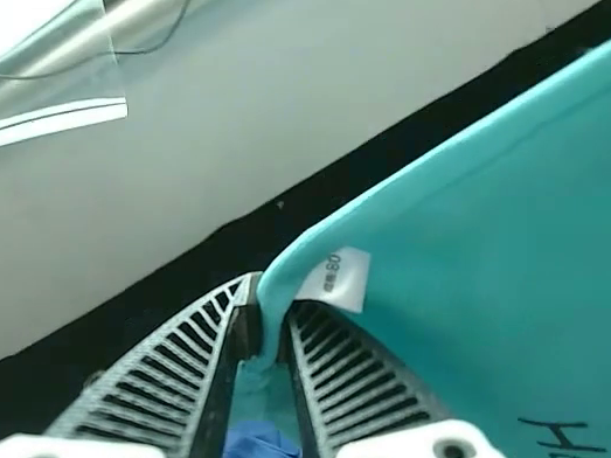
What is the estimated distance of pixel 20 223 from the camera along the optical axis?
0.547 m

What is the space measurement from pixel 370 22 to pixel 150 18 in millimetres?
214

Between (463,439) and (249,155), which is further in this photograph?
(249,155)

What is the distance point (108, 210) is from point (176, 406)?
0.513 m

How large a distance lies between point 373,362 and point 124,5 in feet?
1.432

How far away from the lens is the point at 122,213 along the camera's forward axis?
0.570m

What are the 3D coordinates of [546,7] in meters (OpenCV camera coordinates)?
(0.259, -0.238, 0.568)

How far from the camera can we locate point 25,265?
57.6 centimetres

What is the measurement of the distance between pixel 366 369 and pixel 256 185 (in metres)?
0.508

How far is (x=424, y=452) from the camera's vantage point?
75 millimetres

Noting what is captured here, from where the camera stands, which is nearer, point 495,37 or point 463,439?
point 463,439

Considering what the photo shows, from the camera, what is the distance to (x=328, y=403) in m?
0.090

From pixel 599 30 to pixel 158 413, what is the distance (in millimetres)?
683

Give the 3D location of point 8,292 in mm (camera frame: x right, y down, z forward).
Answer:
(-328, 70, 589)

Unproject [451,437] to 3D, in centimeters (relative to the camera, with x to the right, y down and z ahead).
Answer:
(2.1, 3.0, 7.8)

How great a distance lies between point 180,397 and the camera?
92 millimetres

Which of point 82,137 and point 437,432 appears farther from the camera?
point 82,137

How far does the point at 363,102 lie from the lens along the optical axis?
57.4 cm

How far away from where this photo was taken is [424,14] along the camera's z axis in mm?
535

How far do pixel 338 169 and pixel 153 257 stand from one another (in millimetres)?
238

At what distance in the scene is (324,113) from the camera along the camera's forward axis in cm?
56.8
